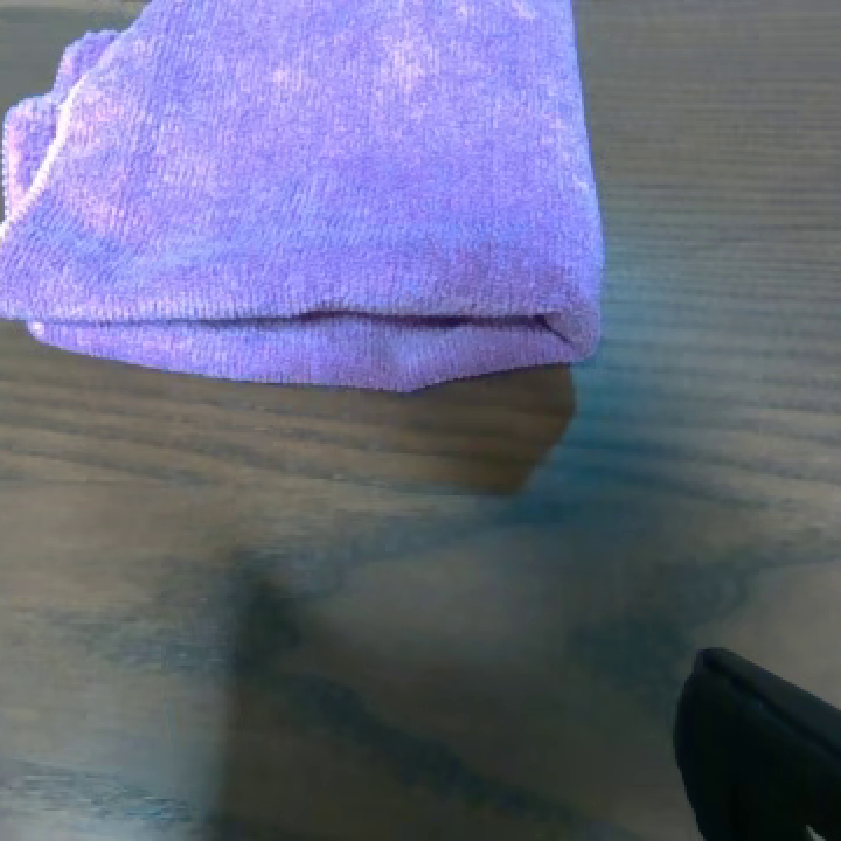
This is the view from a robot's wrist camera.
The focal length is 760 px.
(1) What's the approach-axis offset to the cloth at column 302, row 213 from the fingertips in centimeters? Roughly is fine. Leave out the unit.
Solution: 11
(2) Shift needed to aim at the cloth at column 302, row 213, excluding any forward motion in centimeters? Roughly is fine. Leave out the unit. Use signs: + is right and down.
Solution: 0, -4
